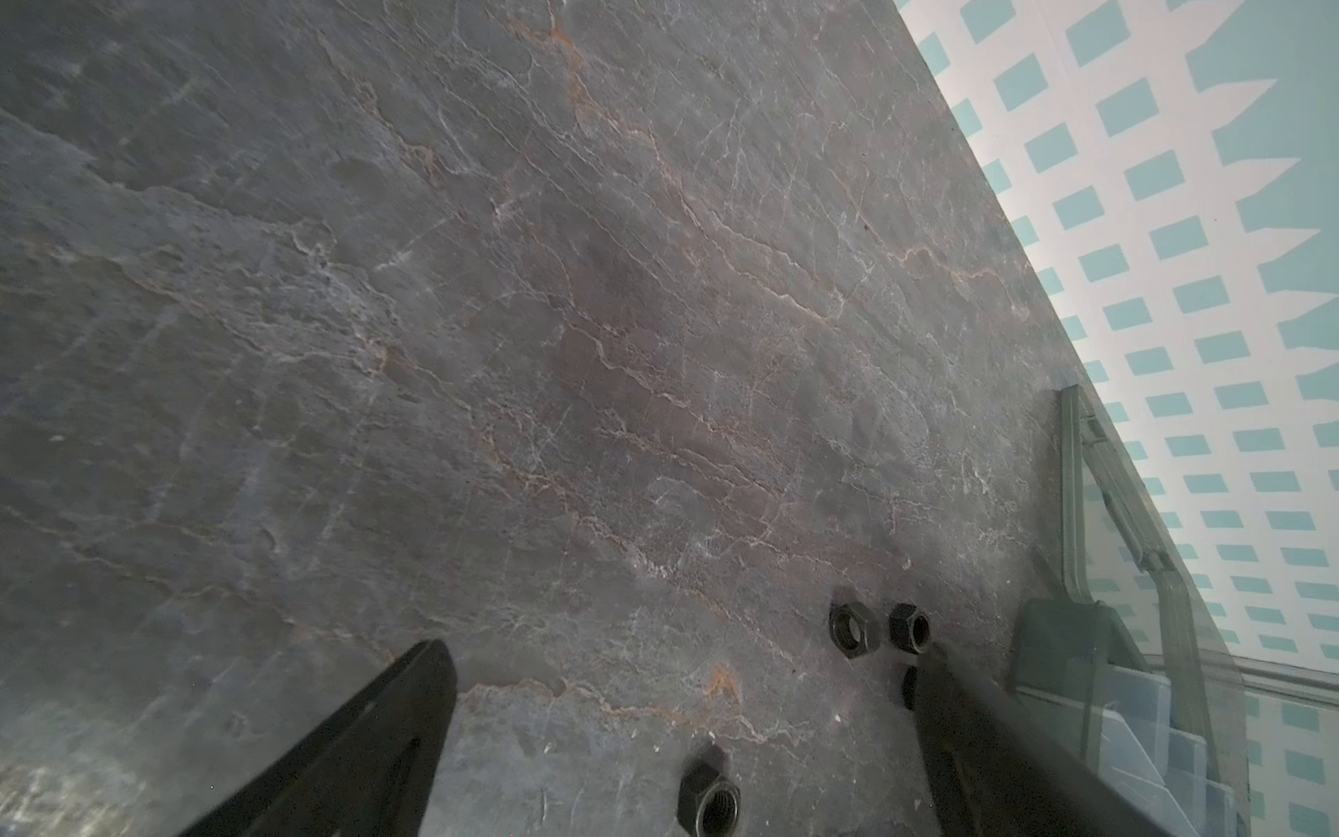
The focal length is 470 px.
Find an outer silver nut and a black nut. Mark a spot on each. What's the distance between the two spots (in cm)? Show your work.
Outer silver nut: at (909, 623), depth ≈ 24.7 cm
Black nut: at (708, 794), depth ≈ 16.8 cm
Offset in the image plane ≈ 11.4 cm
Depth offset = 24.7 − 16.8 = 7.9 cm
Distance = √(offset in the image plane² + depth offset²) = √(11.4² + 7.9²) = 13.9 cm
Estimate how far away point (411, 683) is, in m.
0.087
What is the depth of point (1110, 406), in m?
0.531
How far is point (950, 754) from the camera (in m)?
0.079
